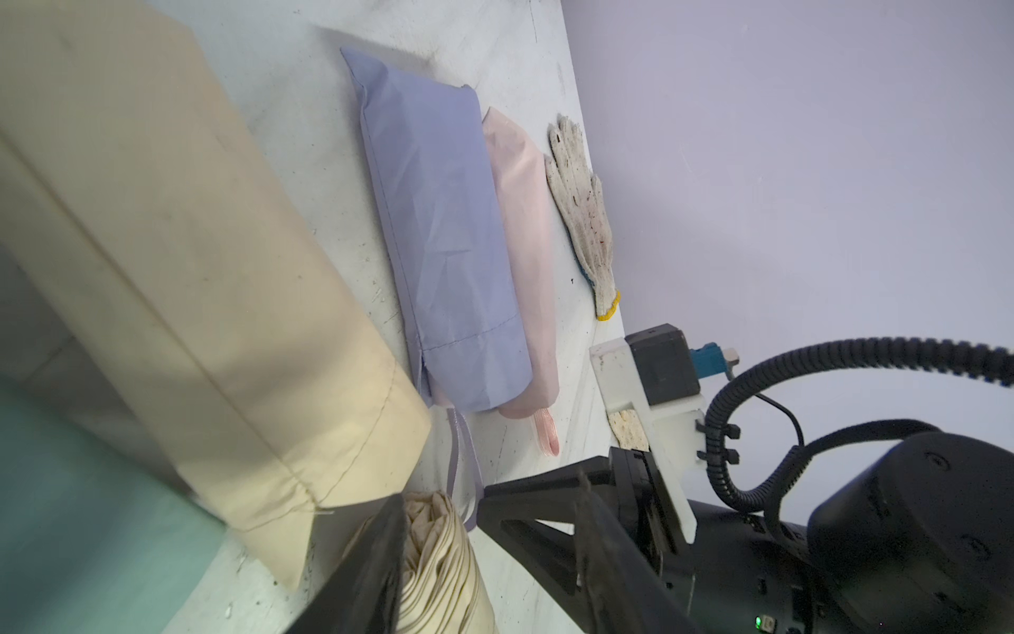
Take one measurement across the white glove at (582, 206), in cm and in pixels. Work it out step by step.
Real size ≈ 22.7 cm
Edges: (552, 125), (618, 301)
Size in pixels = √((618 - 552)² + (301 - 125)²) = 188 px
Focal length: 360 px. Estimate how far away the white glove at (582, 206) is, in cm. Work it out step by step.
Distance = focal length · real size / size in pixels = 360 · 22.7 / 188 = 43.5 cm
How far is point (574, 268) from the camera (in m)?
0.399
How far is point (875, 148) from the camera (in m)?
0.393
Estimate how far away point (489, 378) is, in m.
0.180
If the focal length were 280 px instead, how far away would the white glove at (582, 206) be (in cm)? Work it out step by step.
Distance = focal length · real size / size in pixels = 280 · 22.7 / 188 = 33.8 cm
